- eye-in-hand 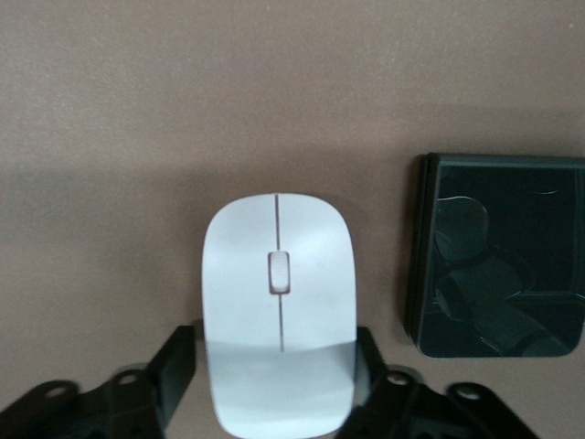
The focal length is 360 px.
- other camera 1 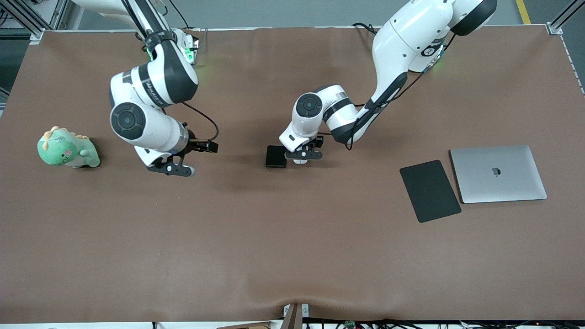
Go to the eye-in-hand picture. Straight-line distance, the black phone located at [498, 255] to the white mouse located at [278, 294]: 8.7 centimetres.
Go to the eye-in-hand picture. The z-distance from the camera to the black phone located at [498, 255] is 13.7 centimetres.
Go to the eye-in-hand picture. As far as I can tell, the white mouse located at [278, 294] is 12.6 centimetres from the camera.
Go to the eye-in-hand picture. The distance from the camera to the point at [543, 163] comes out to 13.1 centimetres.
